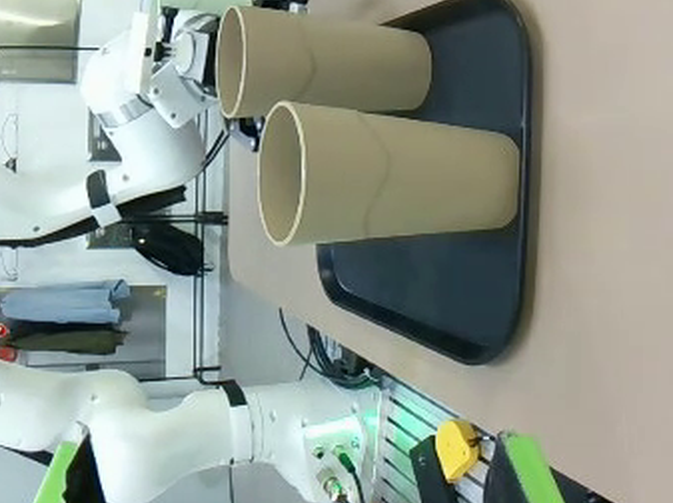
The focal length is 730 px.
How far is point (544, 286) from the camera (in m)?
0.438
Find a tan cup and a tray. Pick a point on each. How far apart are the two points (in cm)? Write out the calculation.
Tan cup: at (346, 174), depth ≈ 39.8 cm
Tray: at (448, 292), depth ≈ 54.3 cm
Offset across the image ≈ 11.6 cm
Depth offset = 54.3 − 39.8 = 14.5 cm
Total distance = √(offset across the image² + depth offset²) = √(11.6² + 14.5²) = 18.6 cm
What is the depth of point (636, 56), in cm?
35.4
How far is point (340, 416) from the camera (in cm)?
96.7
